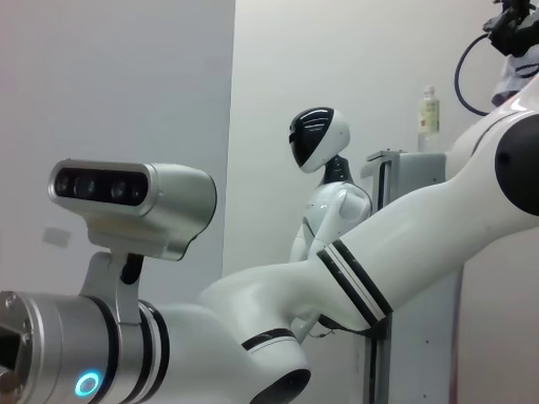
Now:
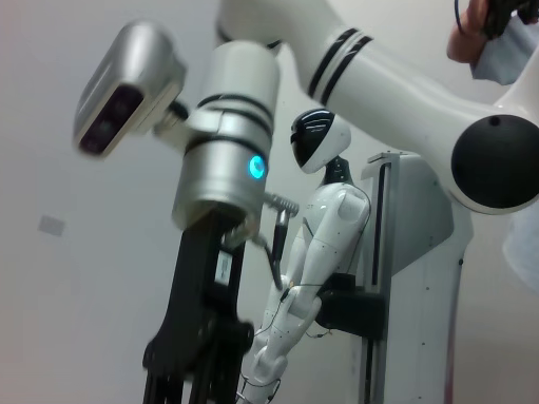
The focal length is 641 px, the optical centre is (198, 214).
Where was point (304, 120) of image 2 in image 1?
[302, 119]
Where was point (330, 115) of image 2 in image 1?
[328, 113]
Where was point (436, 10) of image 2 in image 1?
[431, 5]
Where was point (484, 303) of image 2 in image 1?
[486, 299]
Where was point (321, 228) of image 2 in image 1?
[322, 228]
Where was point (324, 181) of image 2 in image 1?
[324, 181]
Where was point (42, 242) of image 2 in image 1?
[46, 251]
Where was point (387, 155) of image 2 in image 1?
[387, 153]
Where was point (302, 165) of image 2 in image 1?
[301, 164]
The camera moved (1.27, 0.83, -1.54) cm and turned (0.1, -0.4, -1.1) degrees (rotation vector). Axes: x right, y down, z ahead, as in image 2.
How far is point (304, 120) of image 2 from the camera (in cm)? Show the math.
Same point in image 1: (302, 119)
Lens distortion: small
Corrected for the turn = (302, 119) rotated by (-0.1, 0.4, 1.1) degrees = (308, 122)
Parallax in x = 308 - 304 = 4 px, too small to triangulate
Depth by eye ~ 210.9 cm
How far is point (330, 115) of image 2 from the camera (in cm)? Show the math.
Same point in image 1: (328, 113)
Lens distortion: small
Corrected for the turn = (328, 113) rotated by (-0.1, 0.4, 1.1) degrees = (335, 117)
Parallax in x = 335 - 330 = 5 px, too small to triangulate
Depth by eye ~ 209.5 cm
